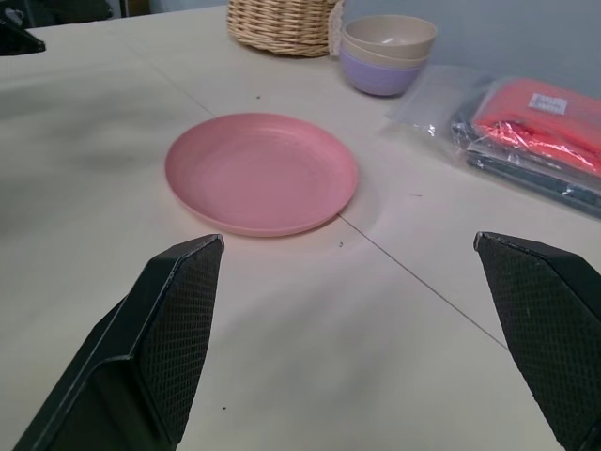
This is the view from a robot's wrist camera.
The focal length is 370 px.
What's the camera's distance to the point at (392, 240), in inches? It's roughly 13.9 inches from the lens.
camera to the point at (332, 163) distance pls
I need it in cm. Around 41.5 centimeters.
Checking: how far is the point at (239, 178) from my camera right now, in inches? Looks like 15.2 inches.
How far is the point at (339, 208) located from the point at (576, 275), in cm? I get 28.8 centimeters.
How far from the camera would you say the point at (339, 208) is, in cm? That's 35.6 centimeters.
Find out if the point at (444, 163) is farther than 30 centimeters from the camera yep
